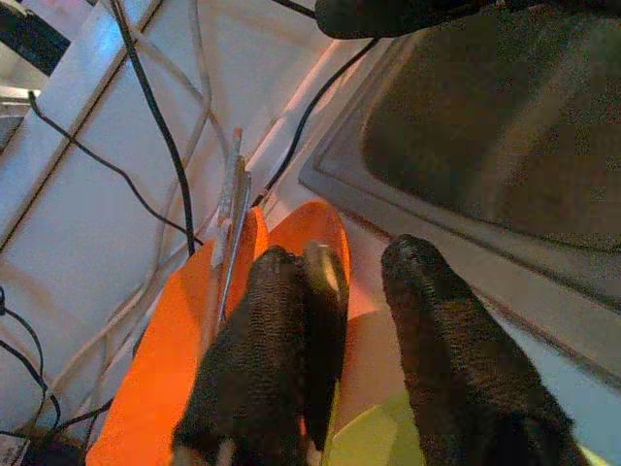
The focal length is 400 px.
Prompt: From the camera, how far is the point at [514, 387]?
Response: ~57 mm.

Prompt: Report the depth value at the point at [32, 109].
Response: ~354 mm.

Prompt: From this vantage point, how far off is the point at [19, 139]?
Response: ~358 mm.

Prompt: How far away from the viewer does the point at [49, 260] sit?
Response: ~408 mm.

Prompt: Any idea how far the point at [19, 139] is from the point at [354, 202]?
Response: ~313 mm.

